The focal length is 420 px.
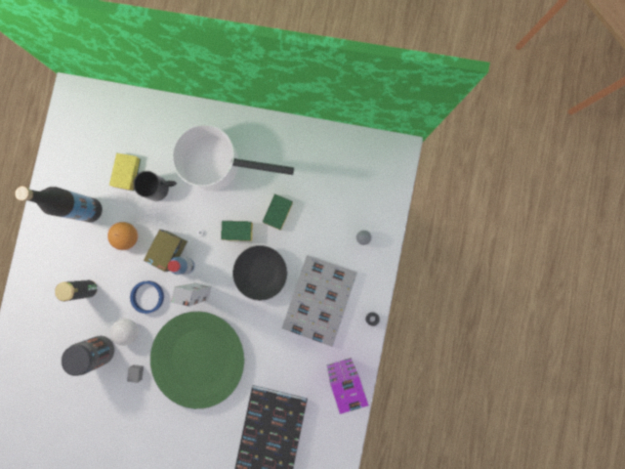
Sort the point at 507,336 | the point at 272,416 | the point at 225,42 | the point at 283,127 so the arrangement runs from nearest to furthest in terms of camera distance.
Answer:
the point at 225,42 < the point at 272,416 < the point at 283,127 < the point at 507,336

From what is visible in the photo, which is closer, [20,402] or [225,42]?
[225,42]

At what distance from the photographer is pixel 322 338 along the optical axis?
1168 millimetres

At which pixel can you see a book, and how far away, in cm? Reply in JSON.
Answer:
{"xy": [319, 300], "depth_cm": 117.5}

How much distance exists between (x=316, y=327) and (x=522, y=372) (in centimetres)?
124.6

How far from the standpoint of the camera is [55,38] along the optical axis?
38.98 inches

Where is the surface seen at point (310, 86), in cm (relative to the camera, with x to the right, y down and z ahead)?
(-0.7, -35.3, 101.3)

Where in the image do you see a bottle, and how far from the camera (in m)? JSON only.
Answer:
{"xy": [62, 203], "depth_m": 1.009}

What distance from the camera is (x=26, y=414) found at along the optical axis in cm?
116.1

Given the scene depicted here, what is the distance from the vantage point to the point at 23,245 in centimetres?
119.4

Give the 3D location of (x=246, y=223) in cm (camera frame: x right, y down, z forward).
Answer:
(-18.4, -3.1, 117.0)

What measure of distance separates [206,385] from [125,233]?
0.482 metres

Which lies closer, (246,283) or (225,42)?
(225,42)

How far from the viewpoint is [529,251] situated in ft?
6.515

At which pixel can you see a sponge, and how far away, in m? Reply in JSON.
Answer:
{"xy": [236, 231], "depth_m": 1.168}

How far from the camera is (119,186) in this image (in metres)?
1.176

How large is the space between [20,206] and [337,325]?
1761 millimetres

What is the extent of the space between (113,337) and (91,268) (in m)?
0.226

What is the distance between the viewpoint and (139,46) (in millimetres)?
954

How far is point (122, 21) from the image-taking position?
0.848 meters
